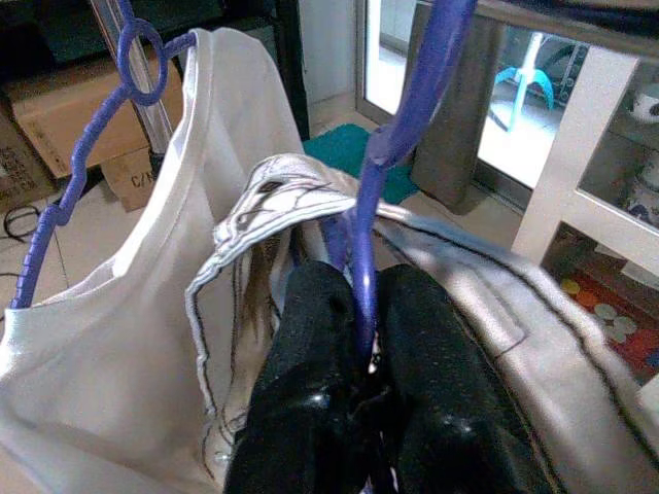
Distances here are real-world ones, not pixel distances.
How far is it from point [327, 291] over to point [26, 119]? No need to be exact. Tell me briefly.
About 1274 mm apart.
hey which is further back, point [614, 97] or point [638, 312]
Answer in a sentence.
Point [638, 312] lies farther out.
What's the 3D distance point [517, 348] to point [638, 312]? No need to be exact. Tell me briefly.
roughly 858 mm
